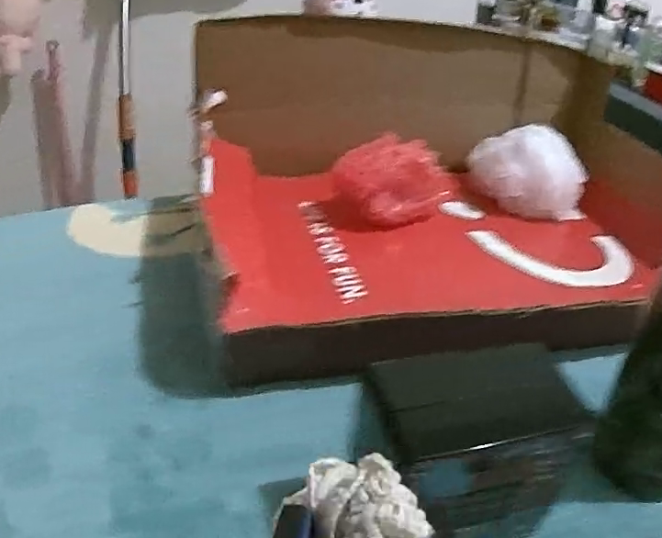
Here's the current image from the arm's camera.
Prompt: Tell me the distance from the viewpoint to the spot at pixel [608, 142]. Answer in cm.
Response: 45.8

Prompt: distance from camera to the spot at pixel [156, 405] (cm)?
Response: 23.6

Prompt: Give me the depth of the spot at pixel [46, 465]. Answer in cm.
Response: 20.1

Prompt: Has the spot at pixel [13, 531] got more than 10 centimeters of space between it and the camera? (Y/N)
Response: Y

